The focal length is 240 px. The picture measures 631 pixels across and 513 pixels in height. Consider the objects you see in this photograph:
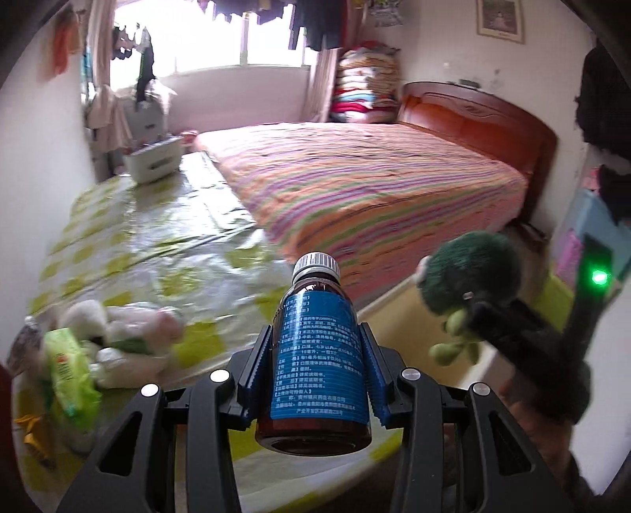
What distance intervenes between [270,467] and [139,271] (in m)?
0.340

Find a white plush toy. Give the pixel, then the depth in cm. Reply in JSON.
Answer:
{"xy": [118, 335], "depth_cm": 18.5}

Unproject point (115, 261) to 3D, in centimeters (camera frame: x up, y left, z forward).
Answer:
(1.2, 36.5, 33.1)

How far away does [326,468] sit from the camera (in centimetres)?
15.0

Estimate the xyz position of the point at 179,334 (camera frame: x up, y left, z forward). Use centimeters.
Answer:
(-6.7, 13.6, 20.8)

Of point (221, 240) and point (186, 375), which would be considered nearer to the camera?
point (186, 375)

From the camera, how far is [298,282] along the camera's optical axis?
0.129 meters

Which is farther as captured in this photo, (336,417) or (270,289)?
(270,289)

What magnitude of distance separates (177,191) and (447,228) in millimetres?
843

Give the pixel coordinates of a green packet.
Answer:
[69, 375]

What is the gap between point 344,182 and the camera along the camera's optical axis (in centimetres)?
58.3

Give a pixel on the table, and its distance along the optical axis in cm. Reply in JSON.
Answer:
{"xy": [158, 244], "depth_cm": 37.3}

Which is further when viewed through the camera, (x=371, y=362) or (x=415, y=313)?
(x=415, y=313)

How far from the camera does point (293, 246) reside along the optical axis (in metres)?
0.431

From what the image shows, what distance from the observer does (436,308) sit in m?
0.196

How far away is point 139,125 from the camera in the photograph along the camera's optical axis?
1314mm

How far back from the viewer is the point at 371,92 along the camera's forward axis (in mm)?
2017

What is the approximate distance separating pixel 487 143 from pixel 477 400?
2.267 meters

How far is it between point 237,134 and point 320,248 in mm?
1080

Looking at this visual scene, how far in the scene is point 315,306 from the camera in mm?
107
